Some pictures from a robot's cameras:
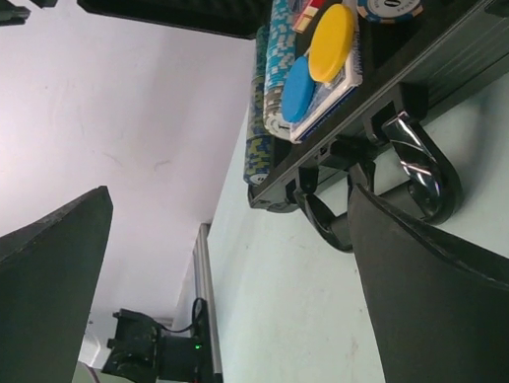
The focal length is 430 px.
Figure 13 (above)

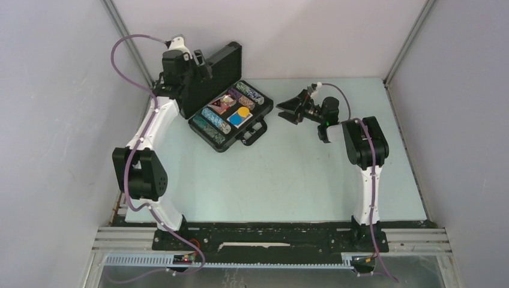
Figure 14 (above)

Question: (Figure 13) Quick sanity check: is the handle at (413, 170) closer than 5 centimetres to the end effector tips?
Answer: no

